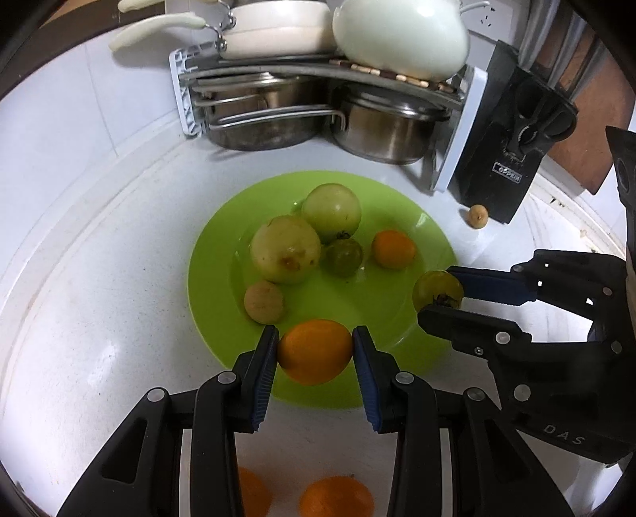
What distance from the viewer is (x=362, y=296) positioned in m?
0.183

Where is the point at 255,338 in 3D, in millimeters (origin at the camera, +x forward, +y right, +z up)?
(153, -39, -45)

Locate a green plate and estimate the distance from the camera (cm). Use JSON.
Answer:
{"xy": [223, 254], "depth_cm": 18.8}

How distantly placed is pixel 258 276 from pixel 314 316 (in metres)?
0.054

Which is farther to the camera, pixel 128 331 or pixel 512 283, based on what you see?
pixel 128 331

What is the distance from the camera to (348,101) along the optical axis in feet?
0.838

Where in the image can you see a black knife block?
(512, 143)

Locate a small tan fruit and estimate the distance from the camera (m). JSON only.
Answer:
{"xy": [477, 216], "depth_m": 0.231}

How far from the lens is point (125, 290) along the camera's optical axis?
178 millimetres

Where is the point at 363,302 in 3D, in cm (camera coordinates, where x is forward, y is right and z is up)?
(18.0, 3.6, -2.5)

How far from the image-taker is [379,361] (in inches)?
3.53

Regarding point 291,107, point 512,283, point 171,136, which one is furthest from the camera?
point 171,136

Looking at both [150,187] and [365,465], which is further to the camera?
[150,187]

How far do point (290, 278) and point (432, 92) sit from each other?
0.730 ft

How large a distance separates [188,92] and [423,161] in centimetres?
38.1

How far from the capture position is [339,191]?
0.609 feet

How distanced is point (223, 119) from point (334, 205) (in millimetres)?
169

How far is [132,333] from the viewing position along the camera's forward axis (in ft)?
0.515

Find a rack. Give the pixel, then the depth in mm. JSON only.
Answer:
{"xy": [186, 99], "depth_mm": 274}

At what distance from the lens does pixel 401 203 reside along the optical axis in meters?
0.228

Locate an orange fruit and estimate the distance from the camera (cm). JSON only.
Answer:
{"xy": [313, 351], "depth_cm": 10.2}

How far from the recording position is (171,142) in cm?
31.2
